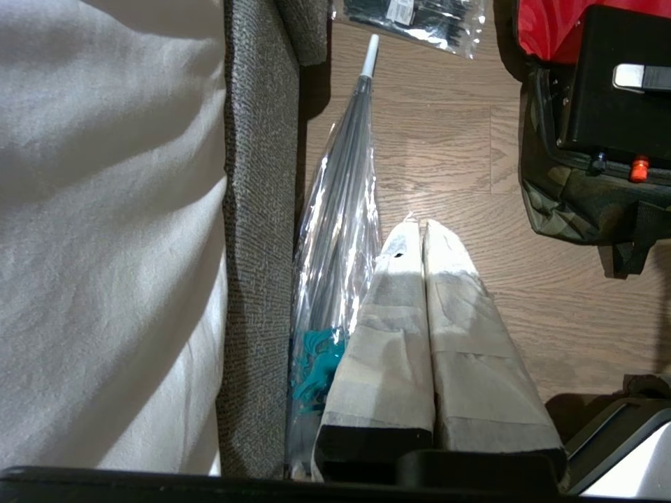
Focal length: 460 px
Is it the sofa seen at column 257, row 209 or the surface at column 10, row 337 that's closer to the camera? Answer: the surface at column 10, row 337
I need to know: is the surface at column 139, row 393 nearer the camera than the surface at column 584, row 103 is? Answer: yes
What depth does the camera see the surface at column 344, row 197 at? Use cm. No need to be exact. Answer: ~61 cm
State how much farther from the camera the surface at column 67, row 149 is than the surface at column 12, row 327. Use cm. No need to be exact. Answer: ~3 cm
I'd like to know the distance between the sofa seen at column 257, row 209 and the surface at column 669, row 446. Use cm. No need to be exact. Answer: ~45 cm
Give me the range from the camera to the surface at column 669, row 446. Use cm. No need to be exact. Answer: ~41 cm
